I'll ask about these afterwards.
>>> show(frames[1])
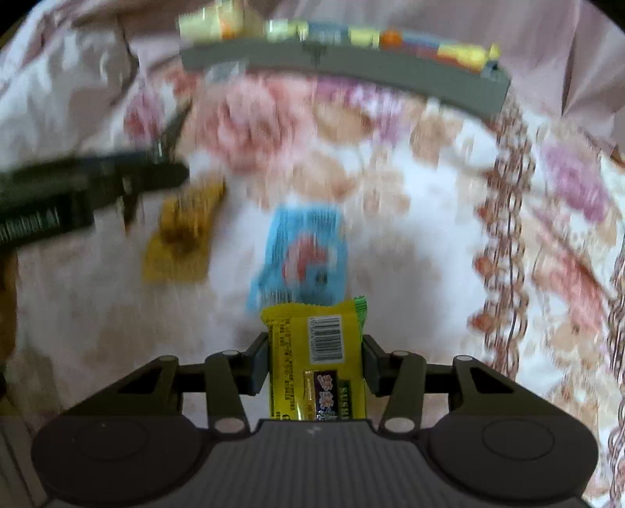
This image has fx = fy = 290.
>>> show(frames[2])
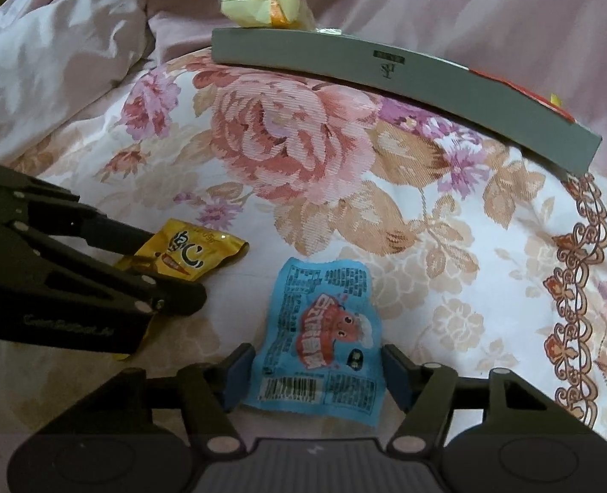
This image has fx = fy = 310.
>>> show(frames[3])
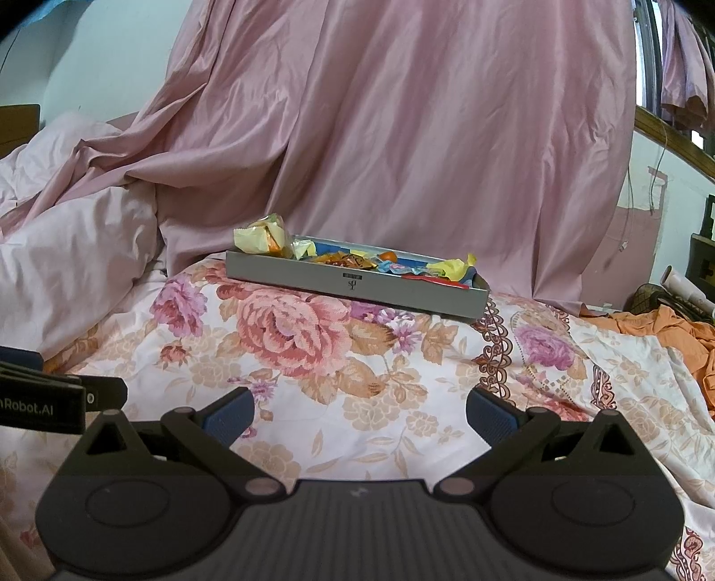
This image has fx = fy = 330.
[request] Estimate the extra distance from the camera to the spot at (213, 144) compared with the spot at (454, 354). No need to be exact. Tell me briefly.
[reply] 117 mm, approximately.
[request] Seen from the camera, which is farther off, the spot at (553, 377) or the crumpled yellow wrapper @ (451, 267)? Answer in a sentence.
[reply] The more distant is the crumpled yellow wrapper @ (451, 267).
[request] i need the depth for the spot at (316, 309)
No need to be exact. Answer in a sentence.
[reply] It's about 402 mm away.
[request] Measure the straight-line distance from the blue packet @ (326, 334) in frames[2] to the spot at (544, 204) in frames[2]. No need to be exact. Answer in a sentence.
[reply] It's about 183 mm.
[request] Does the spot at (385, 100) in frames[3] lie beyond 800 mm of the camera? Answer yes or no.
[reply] No
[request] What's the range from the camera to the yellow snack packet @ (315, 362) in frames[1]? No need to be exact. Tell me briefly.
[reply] Maybe 124 mm.
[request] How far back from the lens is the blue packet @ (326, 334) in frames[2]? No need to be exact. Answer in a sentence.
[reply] That's 132 mm.
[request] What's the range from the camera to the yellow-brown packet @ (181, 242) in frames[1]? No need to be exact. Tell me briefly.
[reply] Approximately 224 mm.
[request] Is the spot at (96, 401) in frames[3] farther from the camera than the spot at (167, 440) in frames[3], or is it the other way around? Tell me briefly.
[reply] Farther: the spot at (96, 401) in frames[3]
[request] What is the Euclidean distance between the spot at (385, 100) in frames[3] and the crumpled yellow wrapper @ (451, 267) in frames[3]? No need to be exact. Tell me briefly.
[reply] Close to 363 mm.
